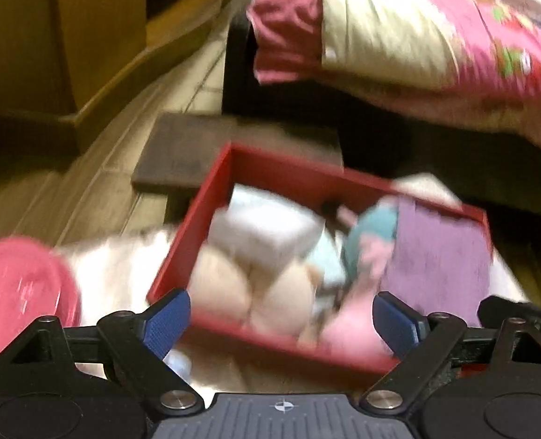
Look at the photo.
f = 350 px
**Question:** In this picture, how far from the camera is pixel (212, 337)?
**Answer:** About 23.2 cm.

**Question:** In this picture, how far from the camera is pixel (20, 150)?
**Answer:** About 70.9 cm.

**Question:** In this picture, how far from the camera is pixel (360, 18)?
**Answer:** About 38.2 cm.

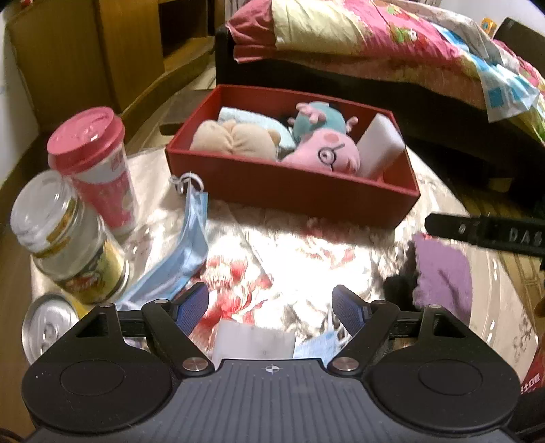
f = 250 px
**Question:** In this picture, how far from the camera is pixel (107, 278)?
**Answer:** About 19.2 cm.

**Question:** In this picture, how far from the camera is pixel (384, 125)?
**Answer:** About 25.3 cm.

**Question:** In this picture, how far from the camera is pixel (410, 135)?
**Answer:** About 58.6 cm.

